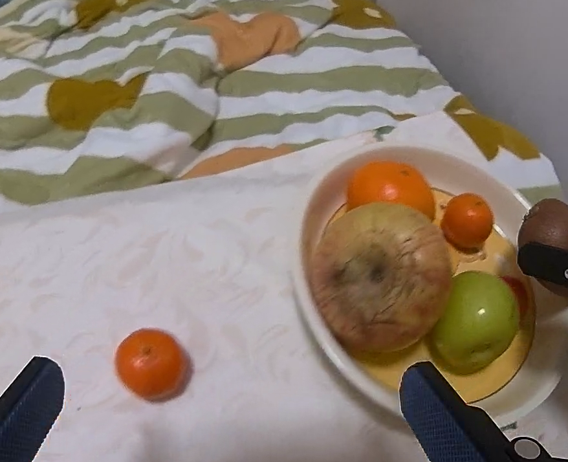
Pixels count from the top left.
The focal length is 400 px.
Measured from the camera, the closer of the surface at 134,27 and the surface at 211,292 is the surface at 211,292.
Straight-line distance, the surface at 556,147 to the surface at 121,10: 103.6 centimetres.
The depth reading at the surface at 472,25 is 81.3 centimetres.
